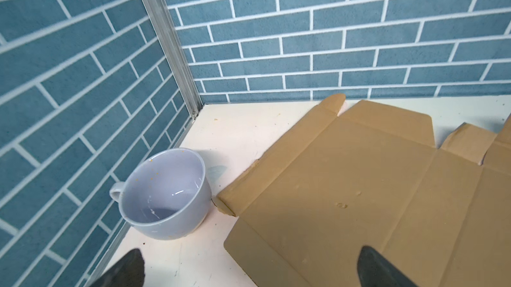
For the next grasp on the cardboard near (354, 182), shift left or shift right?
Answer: In this image, the cardboard near (354, 182) sits on the gripper's right.
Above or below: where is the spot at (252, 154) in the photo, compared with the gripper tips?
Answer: The spot at (252, 154) appears above the gripper tips in the photo.
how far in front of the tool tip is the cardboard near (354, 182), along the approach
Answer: The remaining forward travel before the fingers are even with the cardboard near (354, 182) is 19 centimeters.
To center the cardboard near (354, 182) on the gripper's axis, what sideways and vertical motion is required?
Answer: To line the gripper up with the cardboard near (354, 182) in its own frame, it should move 16 centimeters right and 12 centimeters down.
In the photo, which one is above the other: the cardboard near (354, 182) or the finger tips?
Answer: In the photo, the cardboard near (354, 182) is above the finger tips.
